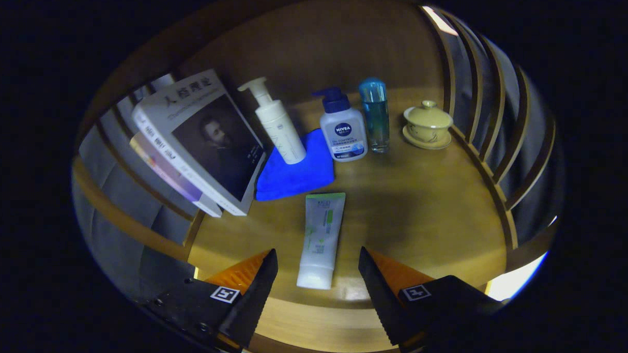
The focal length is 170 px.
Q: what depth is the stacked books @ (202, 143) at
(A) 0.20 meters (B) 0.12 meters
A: A
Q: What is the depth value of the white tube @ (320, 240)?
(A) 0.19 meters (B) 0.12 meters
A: A
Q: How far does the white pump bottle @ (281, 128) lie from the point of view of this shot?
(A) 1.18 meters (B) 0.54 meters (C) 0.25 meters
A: C
